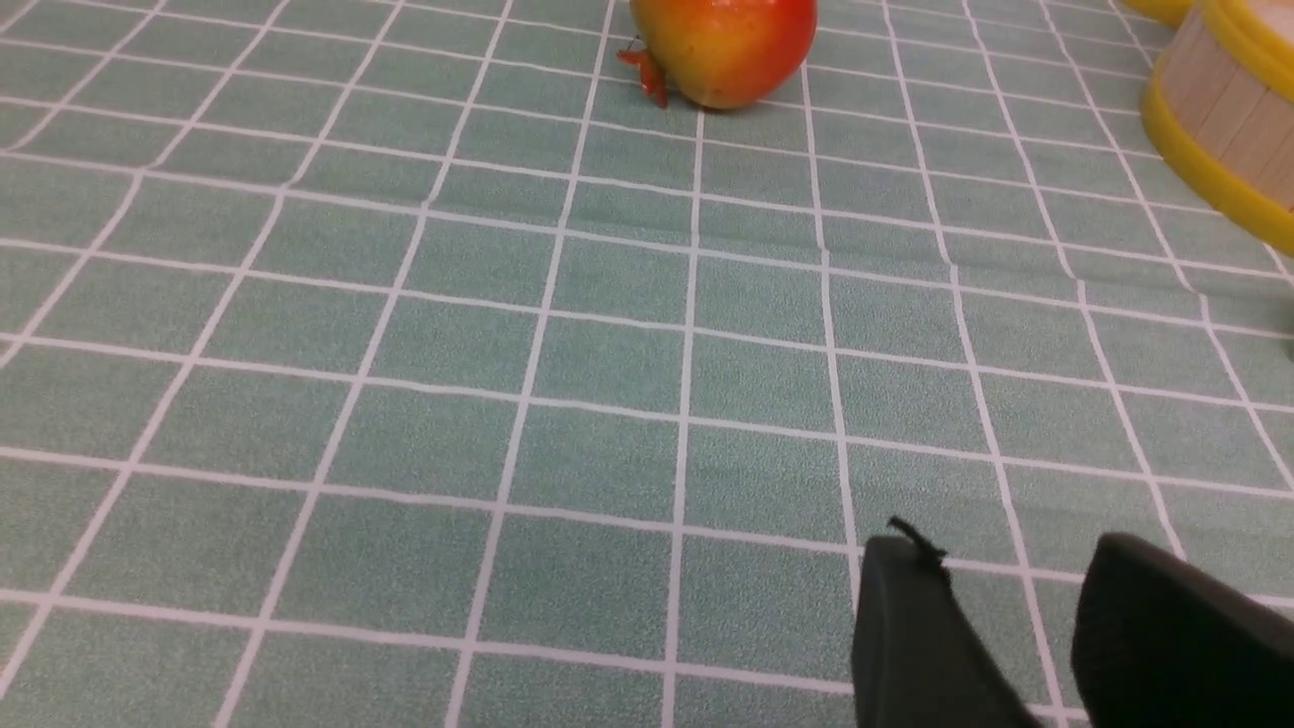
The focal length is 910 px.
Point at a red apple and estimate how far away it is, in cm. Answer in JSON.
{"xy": [726, 46], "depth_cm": 36.2}
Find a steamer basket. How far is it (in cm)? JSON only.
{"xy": [1218, 122], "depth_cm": 39.7}
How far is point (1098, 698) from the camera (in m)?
0.108
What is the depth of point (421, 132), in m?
0.363
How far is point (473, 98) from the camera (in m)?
0.386
